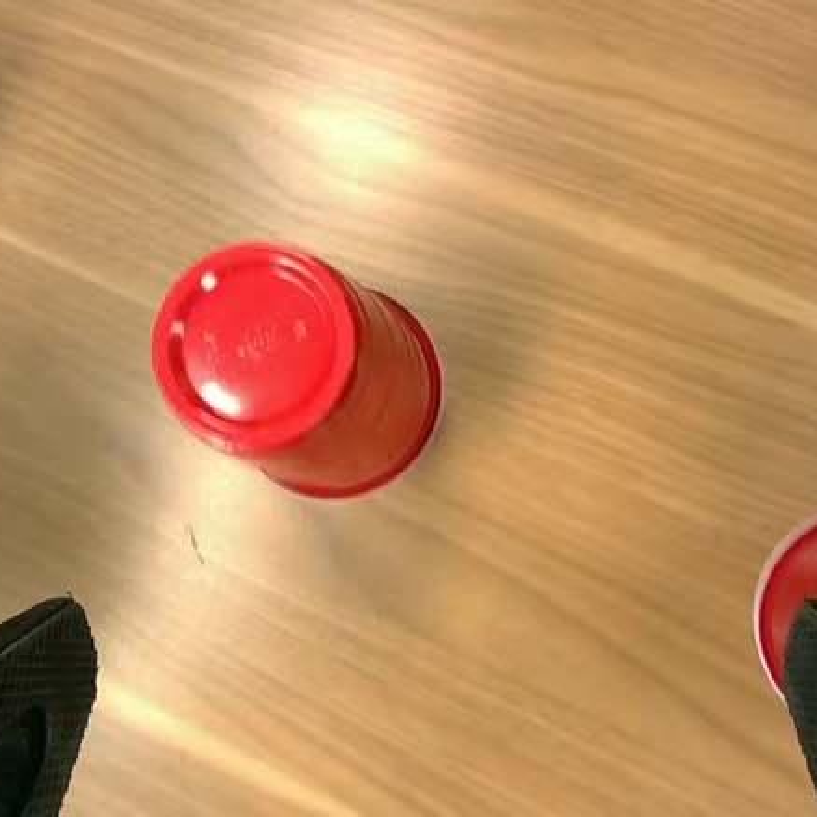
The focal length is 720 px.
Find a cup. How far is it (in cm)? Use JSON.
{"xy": [292, 366], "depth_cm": 20.6}
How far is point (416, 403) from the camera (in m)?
0.288
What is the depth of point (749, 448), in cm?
30.3
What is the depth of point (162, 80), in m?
0.346
